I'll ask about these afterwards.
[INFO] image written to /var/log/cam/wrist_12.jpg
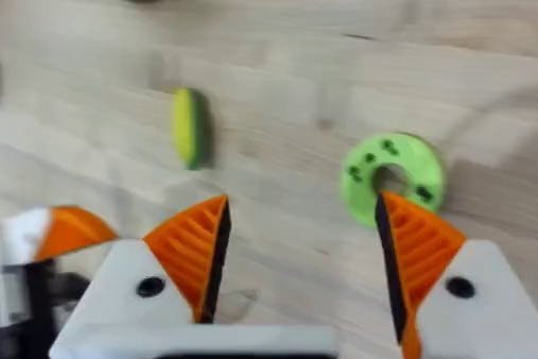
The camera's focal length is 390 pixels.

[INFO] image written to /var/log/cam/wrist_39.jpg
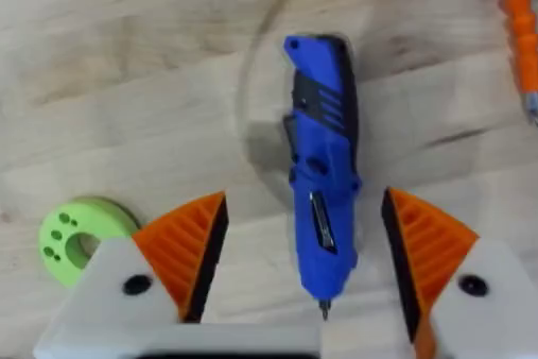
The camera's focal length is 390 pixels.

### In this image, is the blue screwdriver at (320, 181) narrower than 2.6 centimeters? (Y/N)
N

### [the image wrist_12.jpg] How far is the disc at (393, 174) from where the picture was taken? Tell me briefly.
I'd say 35.5 centimeters.

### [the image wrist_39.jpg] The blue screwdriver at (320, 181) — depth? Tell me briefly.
It's 28.3 centimeters away.

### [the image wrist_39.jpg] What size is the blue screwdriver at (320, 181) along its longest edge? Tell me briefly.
22.4 centimeters, roughly.

